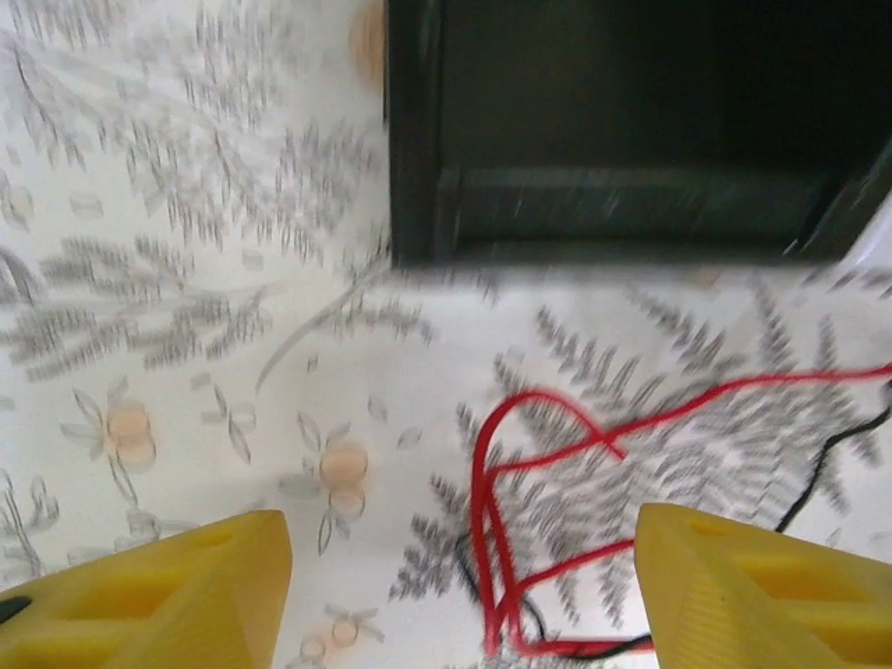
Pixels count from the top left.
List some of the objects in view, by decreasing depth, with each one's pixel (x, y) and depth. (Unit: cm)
- black plastic box: [521, 130], 16.6 cm
- red wire: [484, 480], 15.3 cm

